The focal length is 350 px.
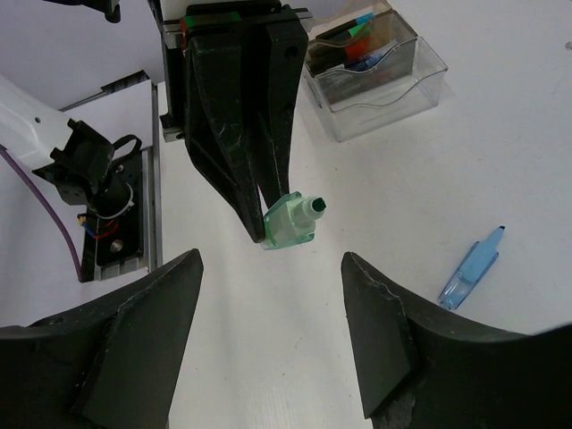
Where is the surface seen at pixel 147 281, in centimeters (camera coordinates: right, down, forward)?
(-4.2, 1.9, 10.5)

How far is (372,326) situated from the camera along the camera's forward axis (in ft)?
0.331

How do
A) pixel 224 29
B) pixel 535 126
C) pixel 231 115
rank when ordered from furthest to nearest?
pixel 535 126 → pixel 231 115 → pixel 224 29

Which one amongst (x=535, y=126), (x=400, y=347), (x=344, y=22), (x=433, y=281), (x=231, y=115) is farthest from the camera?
(x=344, y=22)

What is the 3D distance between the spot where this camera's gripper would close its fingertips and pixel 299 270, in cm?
28.3

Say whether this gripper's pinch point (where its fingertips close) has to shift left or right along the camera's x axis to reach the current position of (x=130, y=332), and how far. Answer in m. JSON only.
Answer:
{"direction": "left", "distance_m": 0.030}

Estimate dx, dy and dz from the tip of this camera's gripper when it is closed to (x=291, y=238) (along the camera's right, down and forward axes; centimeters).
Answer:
(0.9, -0.7, 3.5)

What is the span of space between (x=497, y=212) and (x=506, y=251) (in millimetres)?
50

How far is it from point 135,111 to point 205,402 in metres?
0.531

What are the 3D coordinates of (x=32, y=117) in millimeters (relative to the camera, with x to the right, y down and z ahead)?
(-283, -114, 386)

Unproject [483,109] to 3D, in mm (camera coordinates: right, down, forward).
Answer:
(272, -152, 478)

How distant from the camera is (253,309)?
417 mm

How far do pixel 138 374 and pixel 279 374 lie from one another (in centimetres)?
31.6

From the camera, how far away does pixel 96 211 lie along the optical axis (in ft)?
1.648

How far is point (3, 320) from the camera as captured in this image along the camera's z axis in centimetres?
50.3

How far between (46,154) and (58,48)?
367 mm

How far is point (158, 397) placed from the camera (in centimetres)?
10.1

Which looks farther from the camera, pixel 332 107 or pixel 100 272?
pixel 332 107

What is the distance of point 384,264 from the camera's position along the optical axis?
406 mm

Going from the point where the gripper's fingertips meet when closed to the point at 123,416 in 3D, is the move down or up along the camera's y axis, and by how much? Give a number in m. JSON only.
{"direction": "down", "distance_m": 0.029}

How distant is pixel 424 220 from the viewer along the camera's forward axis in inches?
16.57

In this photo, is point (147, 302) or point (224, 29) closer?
point (147, 302)

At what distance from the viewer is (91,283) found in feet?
1.617

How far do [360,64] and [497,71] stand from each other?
0.199 meters

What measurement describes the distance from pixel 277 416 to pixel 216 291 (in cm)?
16.0

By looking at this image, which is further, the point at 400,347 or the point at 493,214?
the point at 493,214

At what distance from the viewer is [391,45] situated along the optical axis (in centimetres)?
54.6
